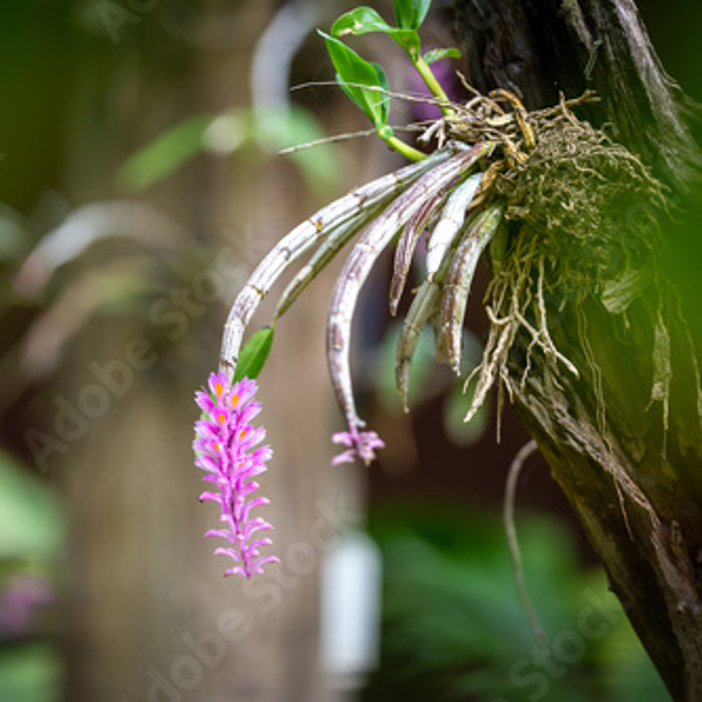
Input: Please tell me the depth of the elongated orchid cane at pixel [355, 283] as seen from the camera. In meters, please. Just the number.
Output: 0.570
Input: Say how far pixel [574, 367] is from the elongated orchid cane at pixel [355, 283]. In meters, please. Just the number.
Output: 0.092
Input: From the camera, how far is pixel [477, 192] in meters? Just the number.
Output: 0.606
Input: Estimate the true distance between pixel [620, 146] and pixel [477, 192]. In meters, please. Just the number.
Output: 0.052
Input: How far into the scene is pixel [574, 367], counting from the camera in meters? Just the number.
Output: 0.608
